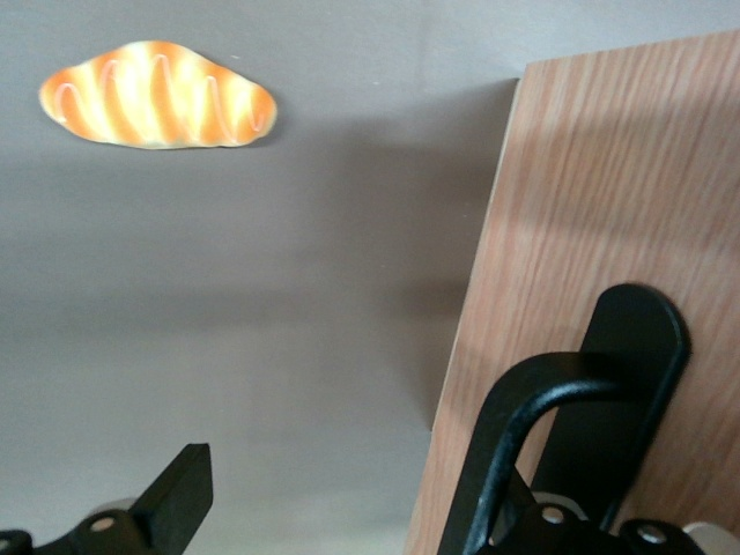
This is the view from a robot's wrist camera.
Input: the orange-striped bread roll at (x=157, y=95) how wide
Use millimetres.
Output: 63 mm
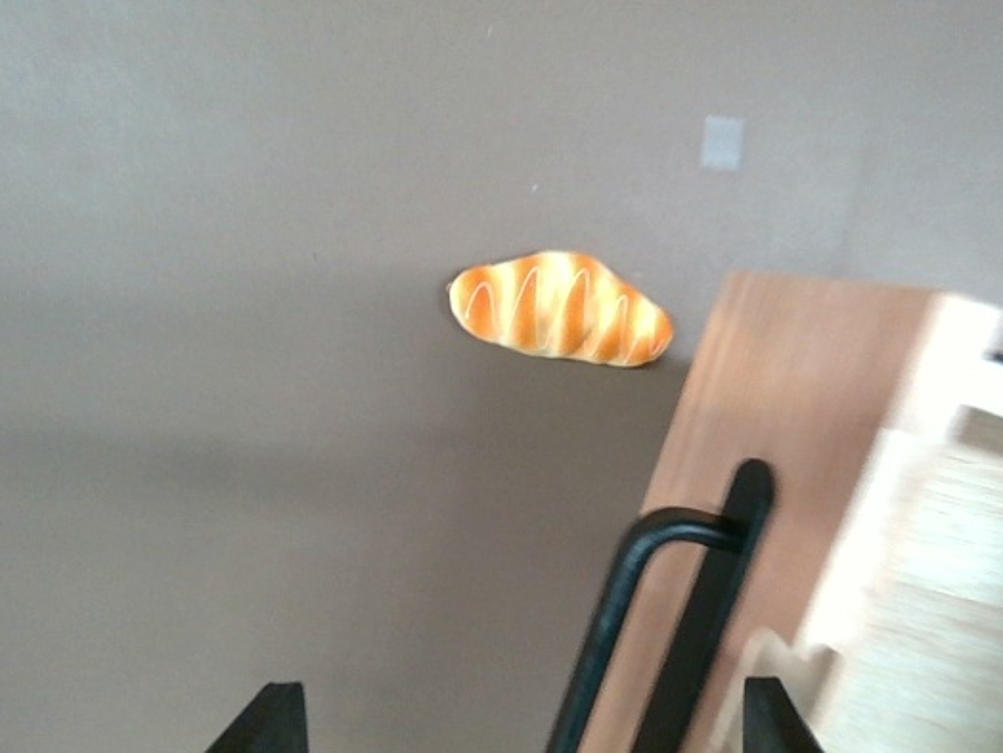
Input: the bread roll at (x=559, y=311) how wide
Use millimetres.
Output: 61 mm
